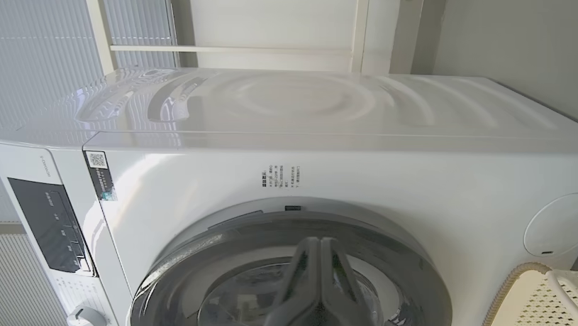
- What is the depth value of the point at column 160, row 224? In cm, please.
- Estimated at 43 centimeters.
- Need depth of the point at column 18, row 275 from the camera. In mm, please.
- Estimated at 1381 millimeters.
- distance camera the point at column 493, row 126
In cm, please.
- I'd say 44 centimeters.
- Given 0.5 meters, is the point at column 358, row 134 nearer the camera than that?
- yes
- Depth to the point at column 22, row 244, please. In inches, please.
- It's 52 inches away.
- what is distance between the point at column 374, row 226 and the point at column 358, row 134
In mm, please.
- Roughly 113 millimeters in a straight line.
